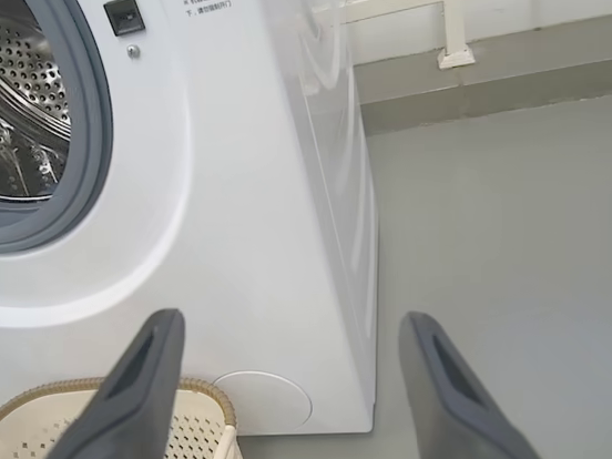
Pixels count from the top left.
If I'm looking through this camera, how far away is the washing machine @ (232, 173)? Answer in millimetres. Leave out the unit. 384
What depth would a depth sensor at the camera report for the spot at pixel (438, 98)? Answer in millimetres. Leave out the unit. 1024
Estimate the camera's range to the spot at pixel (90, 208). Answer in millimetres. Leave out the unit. 445
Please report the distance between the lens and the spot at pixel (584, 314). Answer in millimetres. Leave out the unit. 620
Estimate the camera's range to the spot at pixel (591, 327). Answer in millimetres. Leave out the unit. 606
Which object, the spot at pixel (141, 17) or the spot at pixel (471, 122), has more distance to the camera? spot at pixel (471, 122)
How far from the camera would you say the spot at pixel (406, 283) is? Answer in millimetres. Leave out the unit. 730
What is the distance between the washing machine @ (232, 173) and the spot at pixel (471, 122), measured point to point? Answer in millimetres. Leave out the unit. 733
